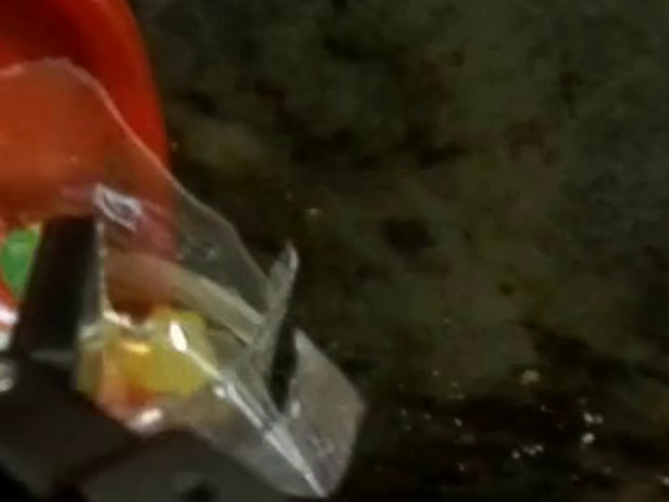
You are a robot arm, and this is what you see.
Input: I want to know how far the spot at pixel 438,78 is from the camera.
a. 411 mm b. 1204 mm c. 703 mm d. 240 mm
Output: d.
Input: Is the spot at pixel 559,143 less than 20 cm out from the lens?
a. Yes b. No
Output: b.
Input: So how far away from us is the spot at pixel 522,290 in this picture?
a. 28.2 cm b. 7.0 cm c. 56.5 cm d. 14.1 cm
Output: a.
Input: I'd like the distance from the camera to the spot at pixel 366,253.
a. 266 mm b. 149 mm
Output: a.
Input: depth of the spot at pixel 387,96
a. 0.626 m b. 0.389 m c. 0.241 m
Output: c.
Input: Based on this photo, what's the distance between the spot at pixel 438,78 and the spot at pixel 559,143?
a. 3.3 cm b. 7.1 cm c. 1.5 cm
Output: a.
